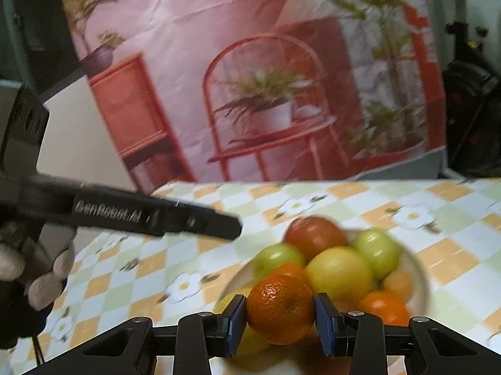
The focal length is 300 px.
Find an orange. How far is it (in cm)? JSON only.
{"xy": [279, 305], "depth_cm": 13.0}
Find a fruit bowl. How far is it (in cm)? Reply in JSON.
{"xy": [260, 368], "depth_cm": 22.7}
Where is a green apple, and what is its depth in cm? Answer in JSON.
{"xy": [373, 244], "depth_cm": 25.5}
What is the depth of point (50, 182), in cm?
11.0
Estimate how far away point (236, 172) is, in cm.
101.9
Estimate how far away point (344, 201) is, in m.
0.431
